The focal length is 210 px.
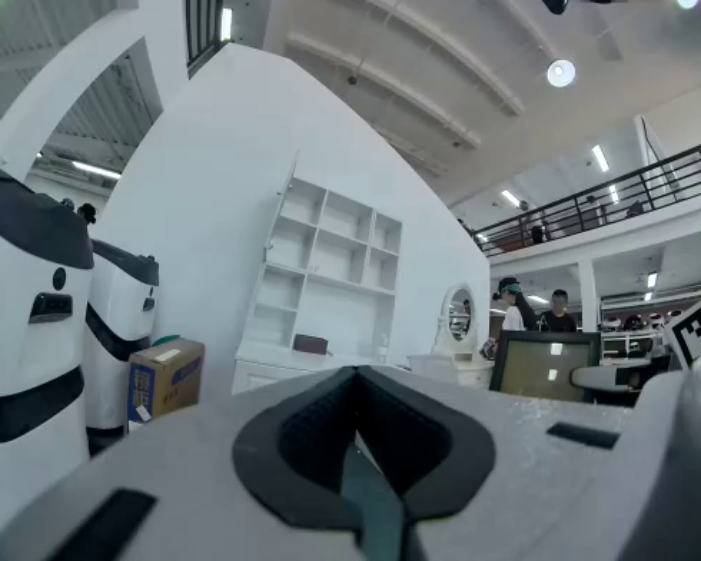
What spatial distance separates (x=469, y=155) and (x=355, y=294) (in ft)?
11.578

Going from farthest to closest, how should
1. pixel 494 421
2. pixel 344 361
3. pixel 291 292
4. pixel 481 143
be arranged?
pixel 481 143 > pixel 291 292 > pixel 344 361 > pixel 494 421

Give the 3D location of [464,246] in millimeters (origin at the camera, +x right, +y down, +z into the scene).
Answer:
(1376, -392, 2412)

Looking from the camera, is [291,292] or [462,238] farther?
[462,238]

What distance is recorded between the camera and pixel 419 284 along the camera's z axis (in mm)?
2025

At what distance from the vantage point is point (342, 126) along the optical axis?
1.883 meters

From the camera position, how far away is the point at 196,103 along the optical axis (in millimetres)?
1332

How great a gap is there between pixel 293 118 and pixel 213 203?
1119 millimetres

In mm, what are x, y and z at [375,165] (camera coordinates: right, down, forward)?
(253, -1153, 1978)

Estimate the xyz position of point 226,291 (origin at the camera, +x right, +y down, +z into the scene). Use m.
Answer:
(-0.856, 0.085, 1.383)

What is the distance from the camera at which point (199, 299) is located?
130.1 centimetres

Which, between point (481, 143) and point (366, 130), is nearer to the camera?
point (366, 130)

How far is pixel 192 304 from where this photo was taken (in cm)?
127.7

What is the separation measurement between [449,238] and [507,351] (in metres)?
2.288

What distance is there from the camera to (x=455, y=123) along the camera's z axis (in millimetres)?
2903

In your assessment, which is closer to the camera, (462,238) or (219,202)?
(219,202)

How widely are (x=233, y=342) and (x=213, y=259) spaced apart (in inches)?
23.38

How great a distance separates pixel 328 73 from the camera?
239.3cm

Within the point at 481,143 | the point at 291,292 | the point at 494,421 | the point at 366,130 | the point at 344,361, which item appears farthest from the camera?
the point at 481,143

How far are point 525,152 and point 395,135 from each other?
84.46 inches

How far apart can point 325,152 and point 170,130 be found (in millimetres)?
1389

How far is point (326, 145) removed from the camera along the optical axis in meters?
1.775

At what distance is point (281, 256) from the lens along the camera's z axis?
5.132 ft
